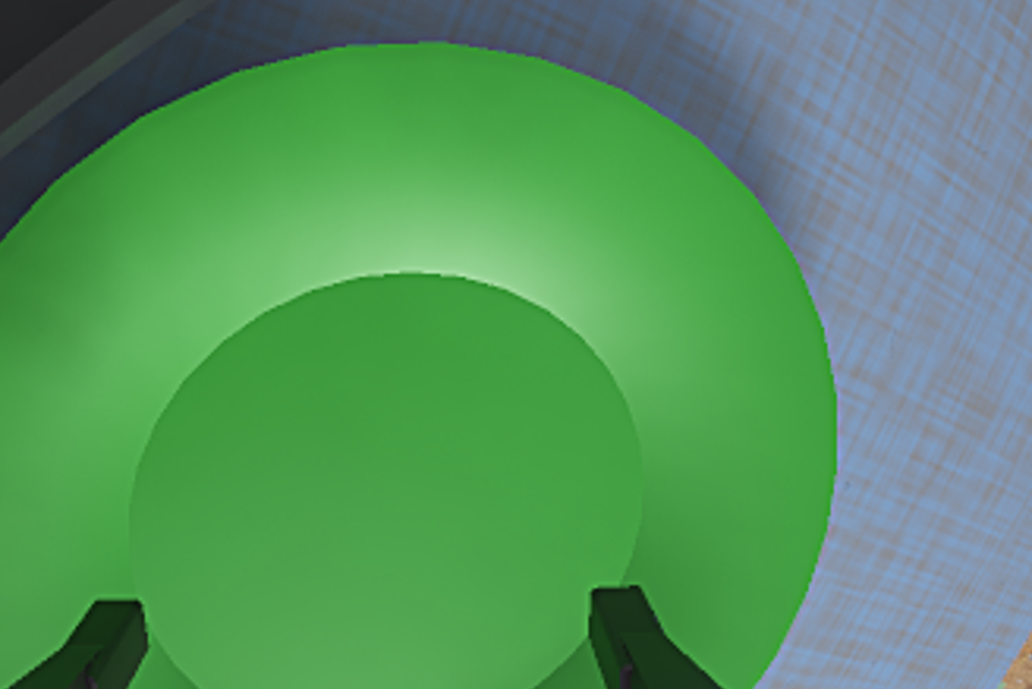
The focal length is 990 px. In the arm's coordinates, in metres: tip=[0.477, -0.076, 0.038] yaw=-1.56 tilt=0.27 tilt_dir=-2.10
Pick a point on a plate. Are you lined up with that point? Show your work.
Plate: pixel (372, 460)
Where the gripper would land: (324, 507)
Offset right in the picture ≈ 0.009 m
Offset up in the picture ≈ 0.008 m
Picture right, in the arm's axes = (cos(yaw), sin(yaw)) = (cos(-1.56), sin(-1.56)) = (0.011, -1.000)
Picture up, in the arm's axes = (-sin(yaw), cos(yaw)) = (1.000, 0.011)
Move = offset right * picture right + offset up * picture up = 0.009 * (0.011, -1.000) + 0.008 * (1.000, 0.011) = (0.008, -0.009) m
Target = tip + move = (0.477, -0.076) + (0.008, -0.009) = (0.485, -0.085) m
Length of the move = sqrt(0.008^2 + (-0.009)^2) = 0.012 m
Lined up (within 0.02 m)? 0.012 < 0.02, so yes
